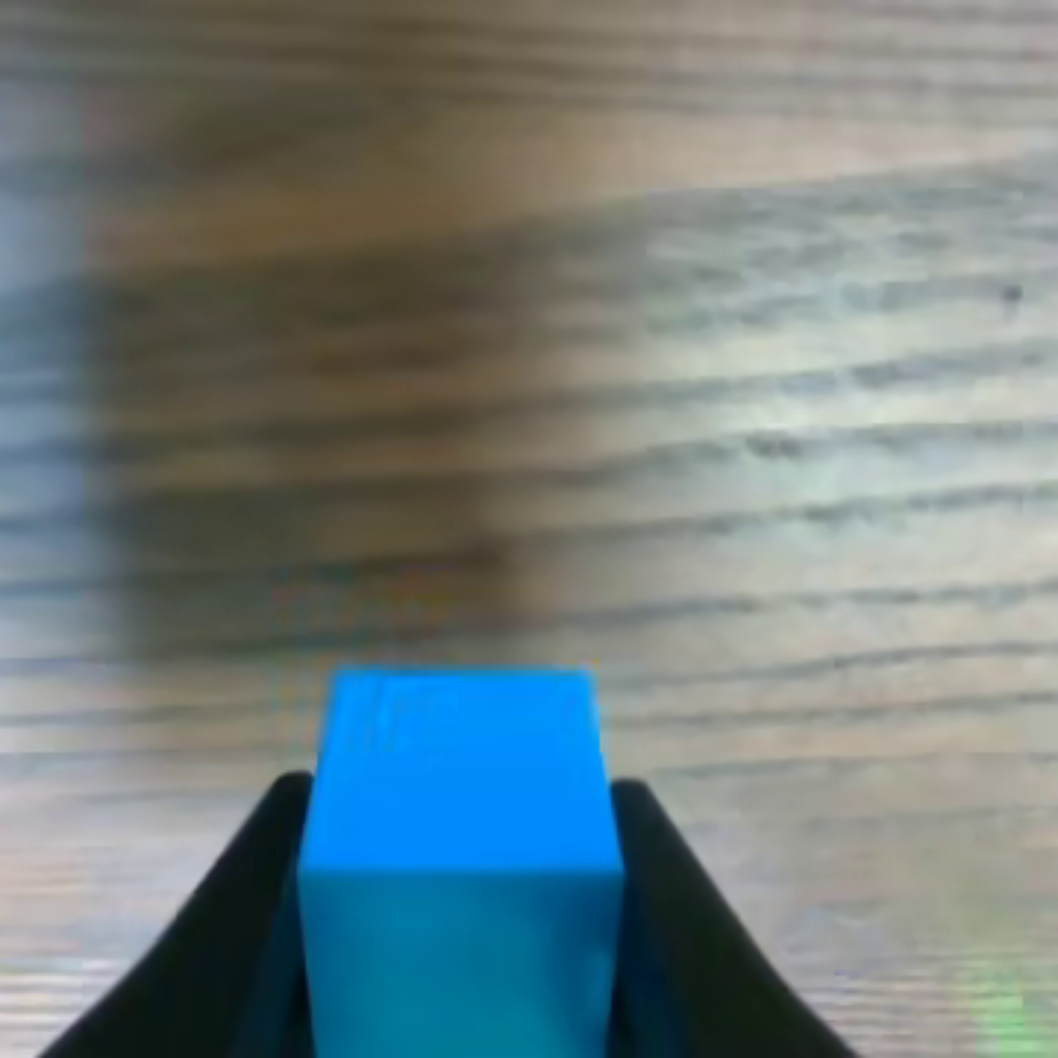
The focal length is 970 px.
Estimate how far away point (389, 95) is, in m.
0.088
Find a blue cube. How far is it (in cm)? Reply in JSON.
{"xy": [462, 853], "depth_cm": 7.6}
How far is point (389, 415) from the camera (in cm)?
10.3
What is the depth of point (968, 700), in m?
0.123
